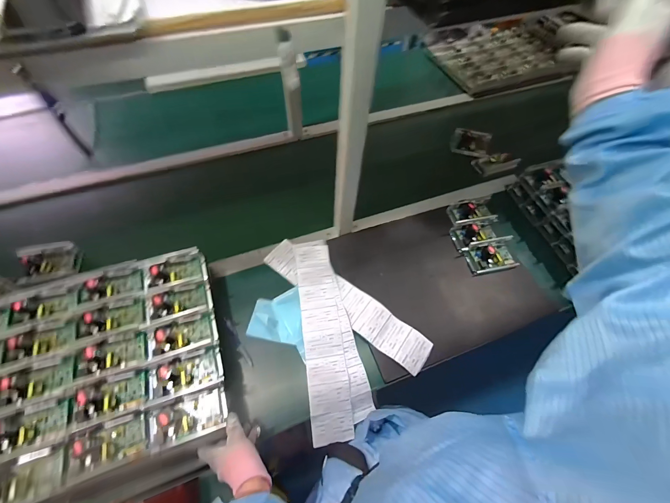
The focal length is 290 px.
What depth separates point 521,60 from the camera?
49.02 inches

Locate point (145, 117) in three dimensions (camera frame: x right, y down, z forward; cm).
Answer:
(-80.5, -57.0, 122.5)

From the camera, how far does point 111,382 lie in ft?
1.796

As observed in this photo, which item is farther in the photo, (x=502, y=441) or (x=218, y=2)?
(x=218, y=2)

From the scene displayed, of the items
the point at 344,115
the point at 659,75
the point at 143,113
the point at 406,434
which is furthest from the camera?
the point at 659,75

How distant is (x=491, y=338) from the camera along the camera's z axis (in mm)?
693

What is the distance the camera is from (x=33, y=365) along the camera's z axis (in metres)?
0.561

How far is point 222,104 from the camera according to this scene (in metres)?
1.378

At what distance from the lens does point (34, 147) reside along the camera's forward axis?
3.903 ft

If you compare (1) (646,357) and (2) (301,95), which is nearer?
(1) (646,357)

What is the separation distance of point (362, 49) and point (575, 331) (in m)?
0.434

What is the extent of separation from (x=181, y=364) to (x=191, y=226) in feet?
3.781

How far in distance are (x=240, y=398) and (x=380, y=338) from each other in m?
0.343

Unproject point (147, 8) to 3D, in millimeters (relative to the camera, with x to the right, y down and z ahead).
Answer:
(-225, -292, 347)

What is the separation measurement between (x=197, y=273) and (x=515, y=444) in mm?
676

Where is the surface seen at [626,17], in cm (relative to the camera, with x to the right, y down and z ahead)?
(29.7, -23.8, 29.4)

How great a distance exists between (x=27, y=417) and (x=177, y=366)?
0.264 m

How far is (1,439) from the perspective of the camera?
0.500 meters

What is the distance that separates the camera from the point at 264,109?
57.42 inches

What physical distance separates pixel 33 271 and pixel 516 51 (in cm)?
191.4

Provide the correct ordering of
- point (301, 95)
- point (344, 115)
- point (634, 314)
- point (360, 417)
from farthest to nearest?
1. point (301, 95)
2. point (360, 417)
3. point (344, 115)
4. point (634, 314)

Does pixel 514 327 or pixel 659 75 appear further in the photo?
pixel 659 75

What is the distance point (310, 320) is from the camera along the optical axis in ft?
2.303
